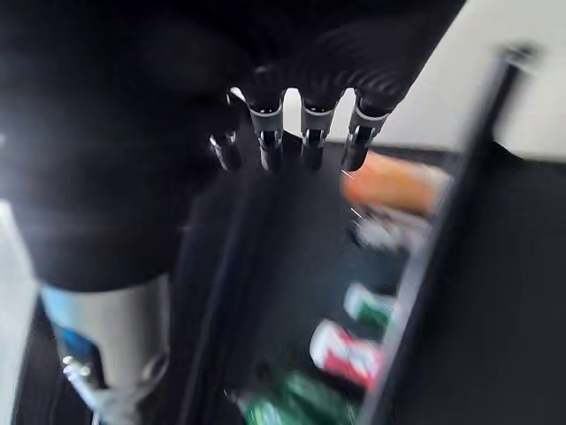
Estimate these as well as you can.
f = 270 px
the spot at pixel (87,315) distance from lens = 12.3 centimetres
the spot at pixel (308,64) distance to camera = 6.5 centimetres
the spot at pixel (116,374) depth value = 14.6 centimetres
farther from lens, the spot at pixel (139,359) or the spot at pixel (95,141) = the spot at pixel (139,359)
